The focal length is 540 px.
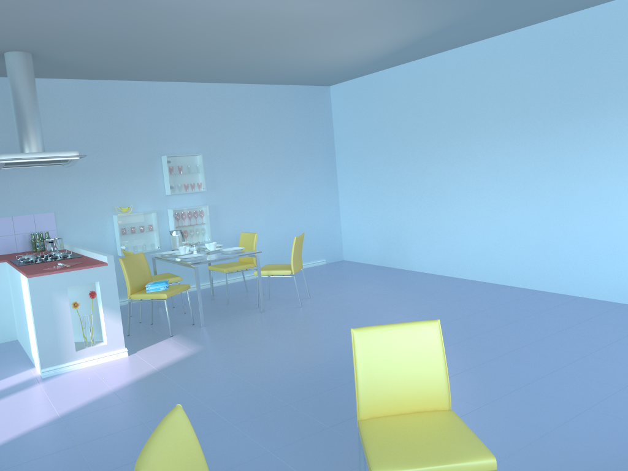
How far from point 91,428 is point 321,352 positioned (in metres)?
1.61

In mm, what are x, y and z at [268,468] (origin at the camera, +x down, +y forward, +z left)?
(1046, 2437, 205)

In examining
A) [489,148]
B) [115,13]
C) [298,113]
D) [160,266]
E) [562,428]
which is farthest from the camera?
[298,113]

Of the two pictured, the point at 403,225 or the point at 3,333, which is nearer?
the point at 3,333

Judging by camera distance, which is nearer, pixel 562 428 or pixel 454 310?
pixel 562 428

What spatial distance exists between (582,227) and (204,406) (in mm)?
3549

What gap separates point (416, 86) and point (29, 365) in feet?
15.9

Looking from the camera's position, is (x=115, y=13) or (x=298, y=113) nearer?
(x=115, y=13)

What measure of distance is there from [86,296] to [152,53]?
2255 millimetres

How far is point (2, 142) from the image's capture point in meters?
5.42

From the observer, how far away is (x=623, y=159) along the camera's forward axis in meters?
4.43

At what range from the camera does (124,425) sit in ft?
9.89

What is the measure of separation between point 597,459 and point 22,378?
3.71 metres

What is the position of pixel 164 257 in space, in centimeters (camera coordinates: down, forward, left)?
(22, 544, 149)

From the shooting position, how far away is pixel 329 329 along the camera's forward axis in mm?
4517

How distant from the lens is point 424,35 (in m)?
5.14

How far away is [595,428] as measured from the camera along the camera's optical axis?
255 cm

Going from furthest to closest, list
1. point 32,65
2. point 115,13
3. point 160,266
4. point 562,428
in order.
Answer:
point 160,266 → point 32,65 → point 115,13 → point 562,428

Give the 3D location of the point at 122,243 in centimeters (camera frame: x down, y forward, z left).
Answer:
(8, 598, 210)

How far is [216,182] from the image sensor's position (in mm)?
6767

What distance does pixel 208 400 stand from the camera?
3.26 m

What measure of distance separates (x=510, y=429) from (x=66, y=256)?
3.87m

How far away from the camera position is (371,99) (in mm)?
6969
